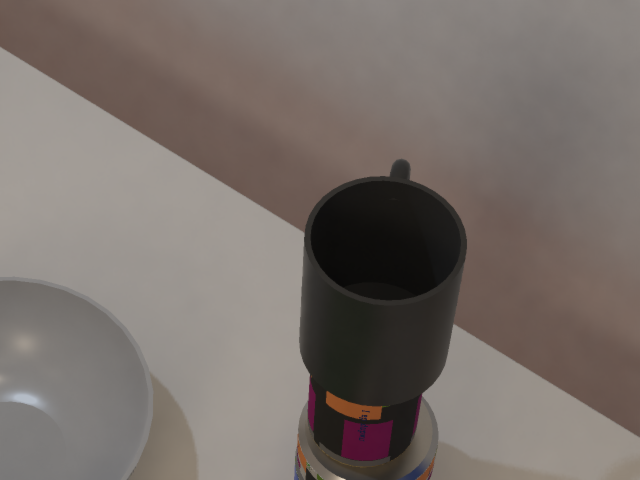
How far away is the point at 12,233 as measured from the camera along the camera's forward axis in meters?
1.130

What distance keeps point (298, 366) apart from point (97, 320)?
14.1 centimetres

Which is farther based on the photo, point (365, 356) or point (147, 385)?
point (147, 385)

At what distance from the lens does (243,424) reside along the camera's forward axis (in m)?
1.042

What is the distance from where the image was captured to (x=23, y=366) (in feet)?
3.429

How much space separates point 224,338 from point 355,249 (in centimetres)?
25.8

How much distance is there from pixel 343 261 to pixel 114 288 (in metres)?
0.298

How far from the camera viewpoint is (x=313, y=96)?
1.208 meters

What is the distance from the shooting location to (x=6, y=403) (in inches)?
40.84

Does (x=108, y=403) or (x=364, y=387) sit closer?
(x=364, y=387)

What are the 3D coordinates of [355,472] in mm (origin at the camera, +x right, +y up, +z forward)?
(21, -137, 944)

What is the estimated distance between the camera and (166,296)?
1.102 m

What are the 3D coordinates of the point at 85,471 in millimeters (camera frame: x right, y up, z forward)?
(-147, -146, 1005)

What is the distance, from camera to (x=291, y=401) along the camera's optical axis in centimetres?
105.4

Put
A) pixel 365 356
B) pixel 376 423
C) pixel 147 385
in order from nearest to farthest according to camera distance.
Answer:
1. pixel 365 356
2. pixel 376 423
3. pixel 147 385

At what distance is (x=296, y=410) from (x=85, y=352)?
143 millimetres

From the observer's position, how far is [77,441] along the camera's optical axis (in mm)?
1020

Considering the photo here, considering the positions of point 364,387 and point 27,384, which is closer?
point 364,387

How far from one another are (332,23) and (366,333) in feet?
1.346

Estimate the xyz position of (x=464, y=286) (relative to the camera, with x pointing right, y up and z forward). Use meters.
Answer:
(0.113, -0.036, 1.249)

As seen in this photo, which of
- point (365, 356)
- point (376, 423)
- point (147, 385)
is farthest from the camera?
point (147, 385)

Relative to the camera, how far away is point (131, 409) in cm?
100.3

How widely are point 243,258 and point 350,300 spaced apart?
0.370m
